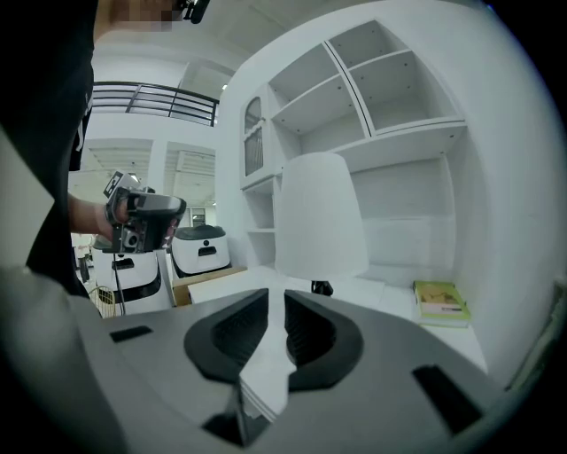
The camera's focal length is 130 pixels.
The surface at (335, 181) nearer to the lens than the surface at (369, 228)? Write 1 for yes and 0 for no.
1
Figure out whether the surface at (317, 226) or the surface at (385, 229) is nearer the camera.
The surface at (317, 226), by the look of it.
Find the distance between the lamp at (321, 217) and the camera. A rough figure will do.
Depth: 16 cm.
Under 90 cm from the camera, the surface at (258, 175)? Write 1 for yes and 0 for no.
1
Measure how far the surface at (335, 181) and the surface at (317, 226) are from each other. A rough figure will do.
Estimated: 7 cm.
